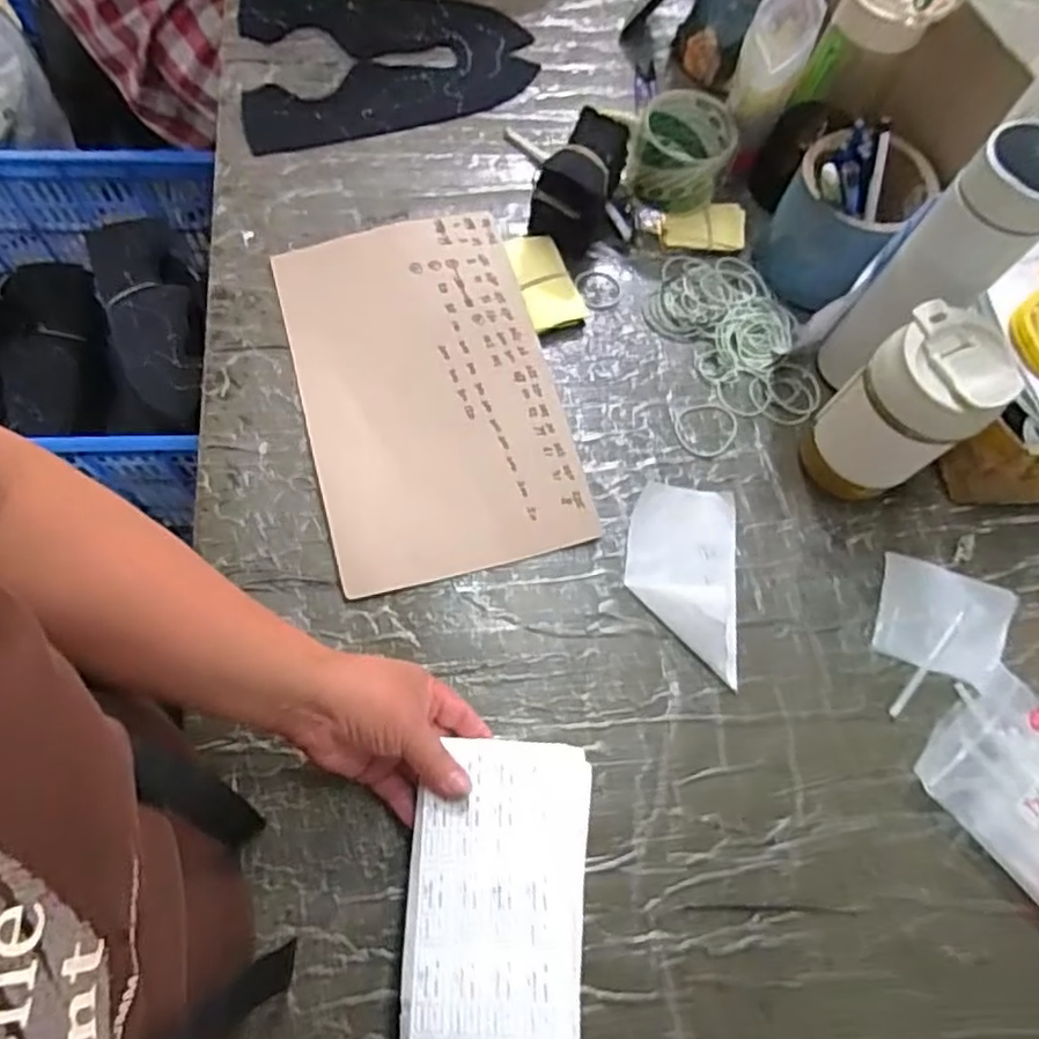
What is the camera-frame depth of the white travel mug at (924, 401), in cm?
53.8
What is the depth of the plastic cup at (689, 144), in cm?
67.7
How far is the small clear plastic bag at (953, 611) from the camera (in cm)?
56.2
